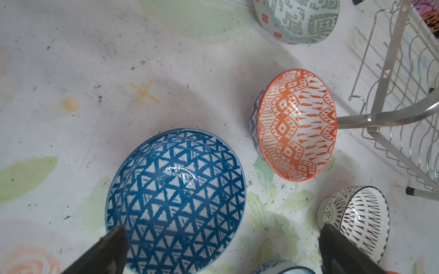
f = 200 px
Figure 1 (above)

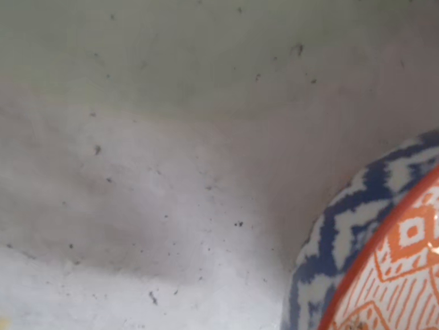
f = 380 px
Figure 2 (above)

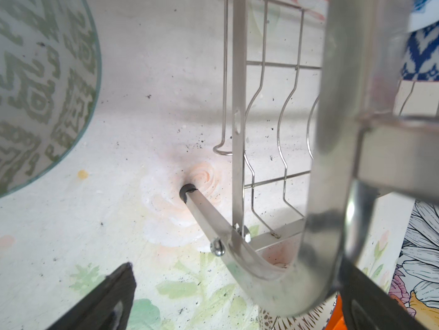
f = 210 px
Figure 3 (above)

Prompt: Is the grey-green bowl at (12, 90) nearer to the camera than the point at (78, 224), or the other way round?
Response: grey-green bowl at (12, 90)

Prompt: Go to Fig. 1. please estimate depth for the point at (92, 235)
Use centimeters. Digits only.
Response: 19.4

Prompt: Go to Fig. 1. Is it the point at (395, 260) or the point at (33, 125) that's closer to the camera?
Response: point at (33, 125)

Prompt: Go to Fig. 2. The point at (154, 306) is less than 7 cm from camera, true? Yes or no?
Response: No

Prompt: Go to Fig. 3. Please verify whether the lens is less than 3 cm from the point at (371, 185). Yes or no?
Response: No

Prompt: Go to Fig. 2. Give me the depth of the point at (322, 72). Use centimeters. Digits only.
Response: 11.6

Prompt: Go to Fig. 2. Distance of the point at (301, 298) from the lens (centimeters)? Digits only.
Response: 7.6

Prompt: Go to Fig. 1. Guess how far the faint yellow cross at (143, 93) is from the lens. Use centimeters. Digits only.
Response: 20.3

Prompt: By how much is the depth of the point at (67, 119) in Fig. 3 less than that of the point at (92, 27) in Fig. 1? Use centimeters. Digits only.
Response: 7.2

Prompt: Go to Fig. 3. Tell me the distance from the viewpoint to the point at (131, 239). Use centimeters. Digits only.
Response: 18.4

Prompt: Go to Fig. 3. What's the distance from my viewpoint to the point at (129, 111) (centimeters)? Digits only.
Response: 15.8

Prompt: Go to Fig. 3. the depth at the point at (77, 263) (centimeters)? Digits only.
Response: 17.1

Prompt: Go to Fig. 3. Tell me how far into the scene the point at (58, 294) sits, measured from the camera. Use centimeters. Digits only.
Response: 17.1

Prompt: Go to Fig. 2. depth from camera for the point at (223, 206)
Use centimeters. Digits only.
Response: 11.8

